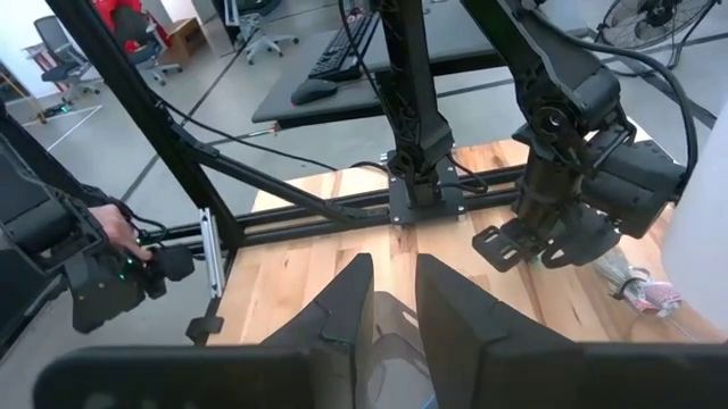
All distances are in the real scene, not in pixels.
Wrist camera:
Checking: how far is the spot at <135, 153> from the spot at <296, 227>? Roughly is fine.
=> About 125 in.
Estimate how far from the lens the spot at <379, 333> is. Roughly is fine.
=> About 20 in.
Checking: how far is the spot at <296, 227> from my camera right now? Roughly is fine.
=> About 27 in.
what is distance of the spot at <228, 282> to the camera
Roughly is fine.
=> About 25 in.
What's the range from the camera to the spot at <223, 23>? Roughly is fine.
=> About 181 in.
